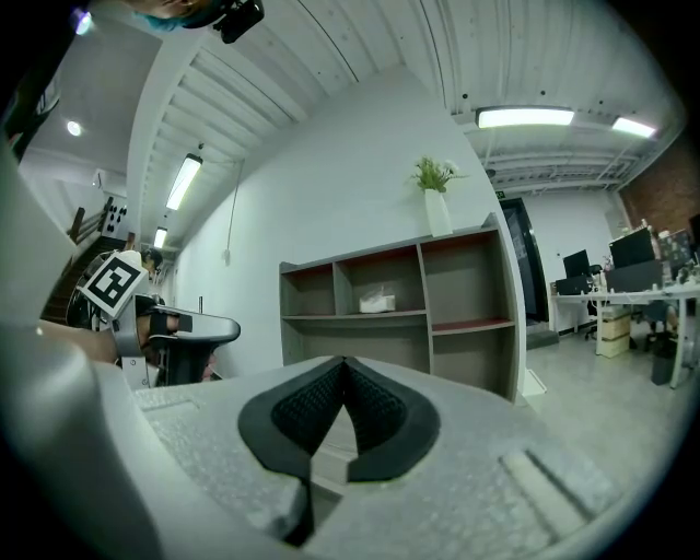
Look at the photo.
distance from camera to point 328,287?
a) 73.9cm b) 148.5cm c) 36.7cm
a)

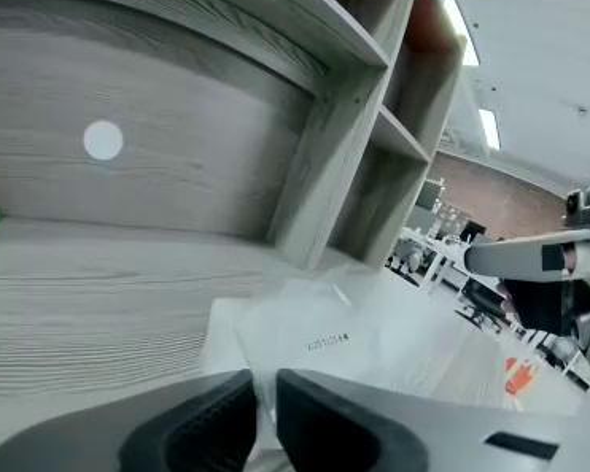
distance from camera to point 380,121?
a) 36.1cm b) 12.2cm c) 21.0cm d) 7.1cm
a)

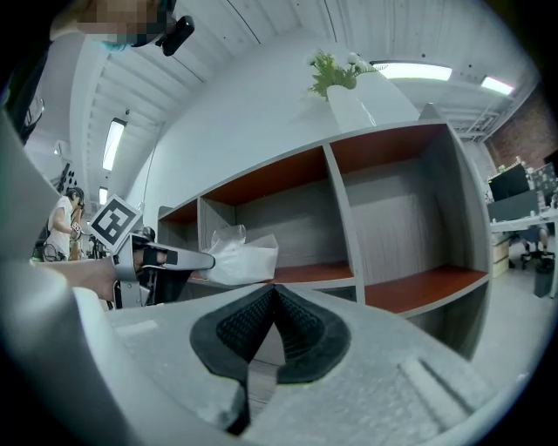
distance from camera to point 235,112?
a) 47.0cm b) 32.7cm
a)

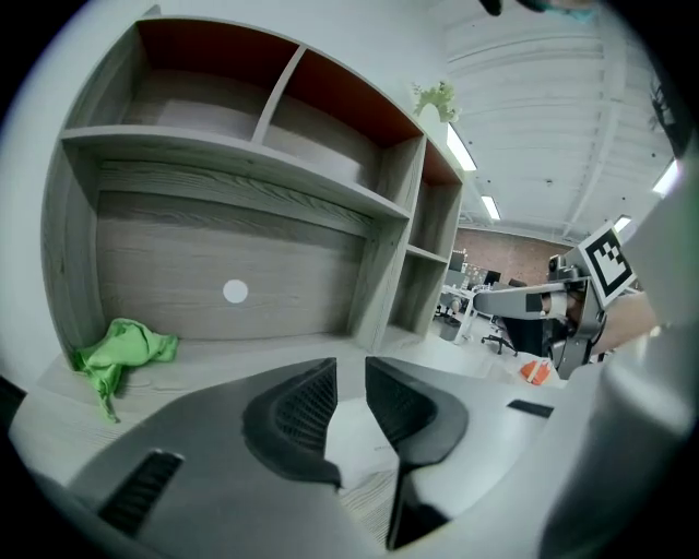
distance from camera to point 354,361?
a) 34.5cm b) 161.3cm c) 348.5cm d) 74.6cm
a)

